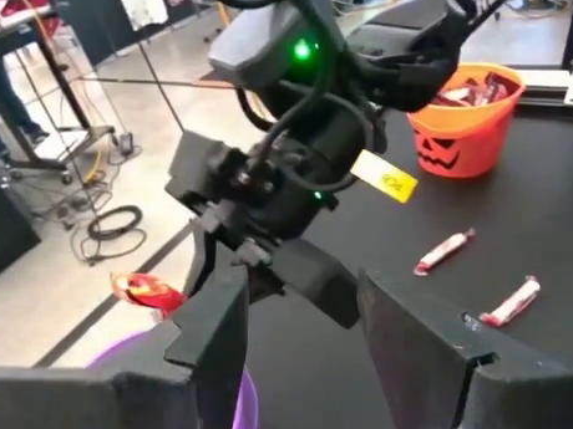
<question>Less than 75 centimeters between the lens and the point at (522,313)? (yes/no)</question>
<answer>Yes</answer>
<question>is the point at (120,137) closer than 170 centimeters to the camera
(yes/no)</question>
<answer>No</answer>
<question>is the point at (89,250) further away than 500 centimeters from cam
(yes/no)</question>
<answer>No</answer>
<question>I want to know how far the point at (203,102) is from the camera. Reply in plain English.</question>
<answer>337 centimeters or so.</answer>
